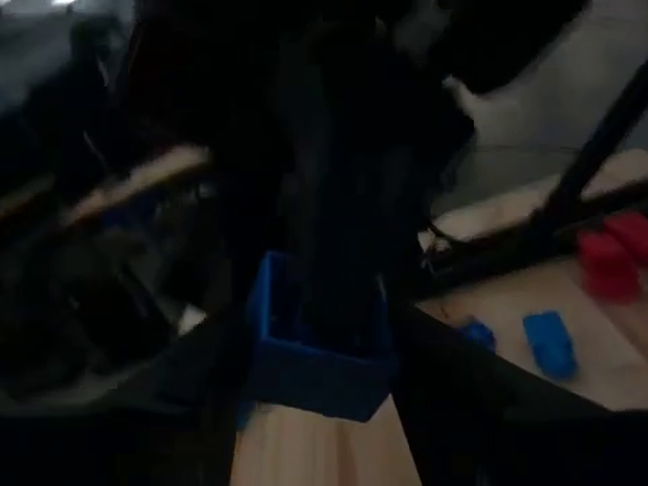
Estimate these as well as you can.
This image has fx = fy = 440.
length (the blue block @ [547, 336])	5.8cm
